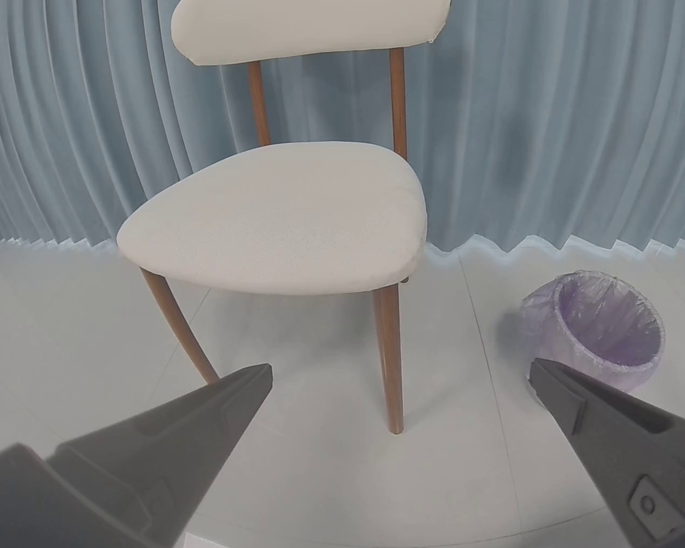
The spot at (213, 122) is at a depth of 0.65 m.
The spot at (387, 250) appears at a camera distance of 0.24 m.
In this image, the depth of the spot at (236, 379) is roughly 0.09 m.
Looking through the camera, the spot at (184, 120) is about 0.63 m away.
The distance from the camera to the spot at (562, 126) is 0.55 m.
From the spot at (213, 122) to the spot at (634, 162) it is 1.24 m.
